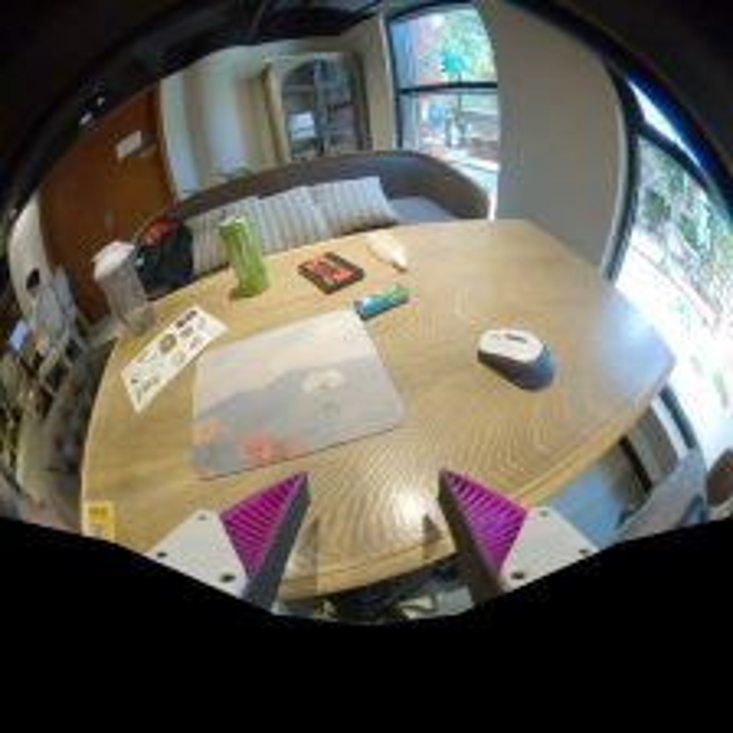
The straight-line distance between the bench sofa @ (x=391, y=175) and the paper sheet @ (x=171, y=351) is 56 in.
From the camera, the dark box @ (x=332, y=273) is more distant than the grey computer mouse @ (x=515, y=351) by 7 in.
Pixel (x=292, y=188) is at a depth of 50 in.
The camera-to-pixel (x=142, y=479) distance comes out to 10 in.
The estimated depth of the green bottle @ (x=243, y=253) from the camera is 17 in.
